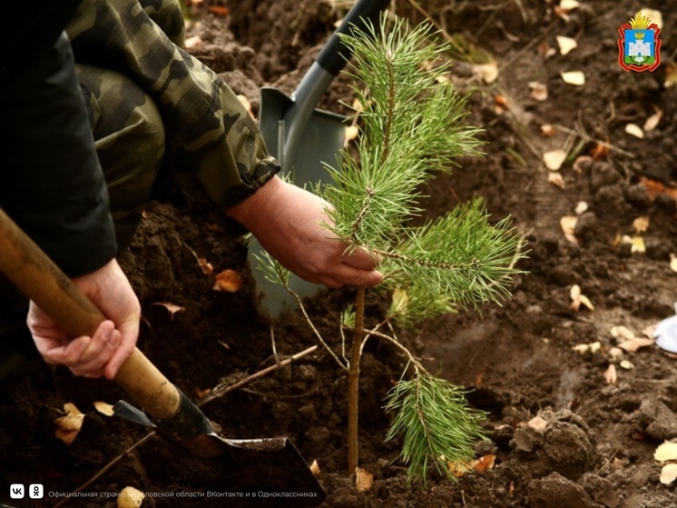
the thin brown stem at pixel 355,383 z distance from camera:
1.3 meters
